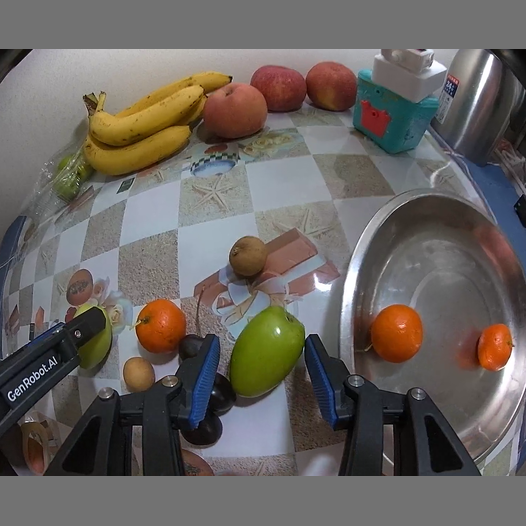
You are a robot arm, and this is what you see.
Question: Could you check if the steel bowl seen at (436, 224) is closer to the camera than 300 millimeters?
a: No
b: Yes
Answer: b

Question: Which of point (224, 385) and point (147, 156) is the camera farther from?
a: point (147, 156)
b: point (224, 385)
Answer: a

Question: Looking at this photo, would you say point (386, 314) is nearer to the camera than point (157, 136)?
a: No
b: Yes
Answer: b

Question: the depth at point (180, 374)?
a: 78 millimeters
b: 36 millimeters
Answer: a

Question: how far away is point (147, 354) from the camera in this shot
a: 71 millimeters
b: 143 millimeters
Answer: b

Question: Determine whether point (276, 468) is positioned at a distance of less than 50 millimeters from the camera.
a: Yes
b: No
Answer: b

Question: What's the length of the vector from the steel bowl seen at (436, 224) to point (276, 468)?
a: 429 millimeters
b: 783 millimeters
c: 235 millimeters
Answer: c

